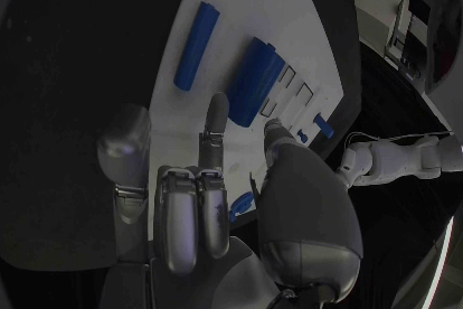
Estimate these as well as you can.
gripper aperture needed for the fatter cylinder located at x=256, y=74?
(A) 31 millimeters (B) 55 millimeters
A
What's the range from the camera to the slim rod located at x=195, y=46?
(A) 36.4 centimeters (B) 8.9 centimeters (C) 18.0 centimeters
B
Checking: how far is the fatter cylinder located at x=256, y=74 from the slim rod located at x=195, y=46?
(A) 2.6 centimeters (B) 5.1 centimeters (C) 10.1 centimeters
B
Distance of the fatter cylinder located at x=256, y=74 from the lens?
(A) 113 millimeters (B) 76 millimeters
A
